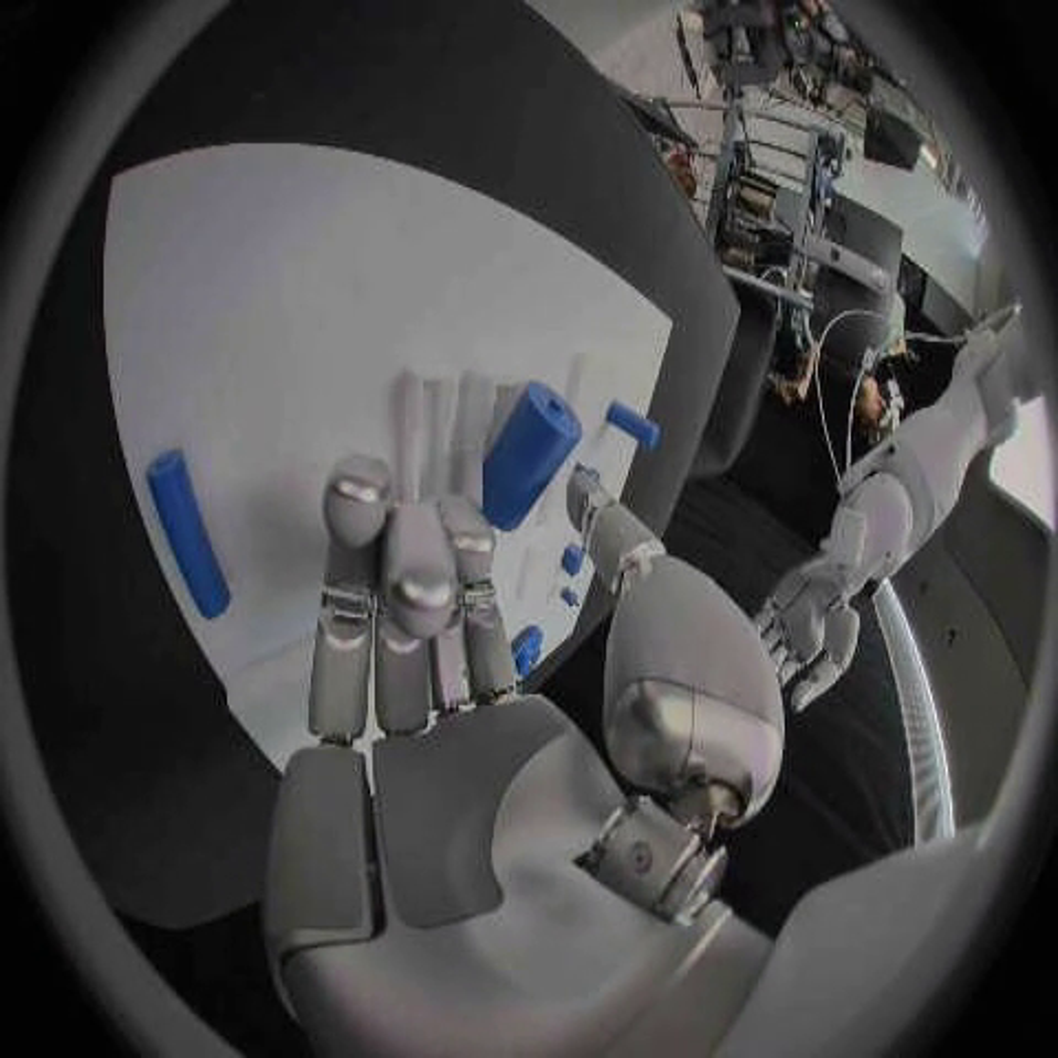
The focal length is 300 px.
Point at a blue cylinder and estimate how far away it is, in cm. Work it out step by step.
Position in the image: (541, 428)
Opposite edges: (496, 443), (554, 475)
Size in pixels = √((554 - 496)² + (475 - 443)²) = 66 px
True size ≈ 3.1 cm
Distance = focal length × true size / size in pixels = 300 × 3.1 / 66 = 14.1 cm
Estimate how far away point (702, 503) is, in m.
2.19
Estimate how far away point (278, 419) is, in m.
0.09
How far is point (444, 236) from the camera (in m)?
0.10
